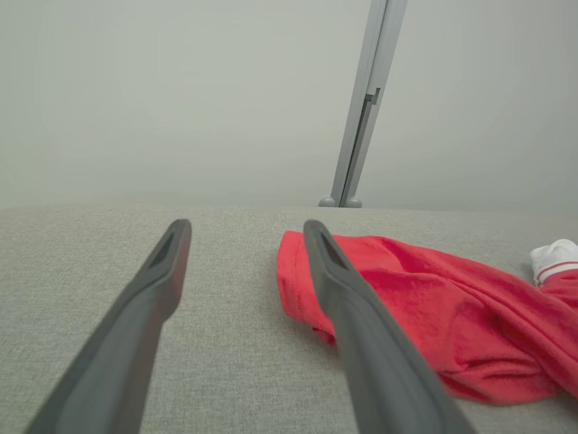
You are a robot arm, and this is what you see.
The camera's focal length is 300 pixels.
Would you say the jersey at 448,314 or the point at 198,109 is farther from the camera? point at 198,109
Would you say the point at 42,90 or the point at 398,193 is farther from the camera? point at 398,193
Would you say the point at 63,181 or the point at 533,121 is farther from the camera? point at 533,121
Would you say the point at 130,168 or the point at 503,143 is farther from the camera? point at 503,143
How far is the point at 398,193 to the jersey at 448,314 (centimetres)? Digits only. 61.2
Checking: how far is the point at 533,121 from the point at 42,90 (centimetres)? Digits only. 108.0
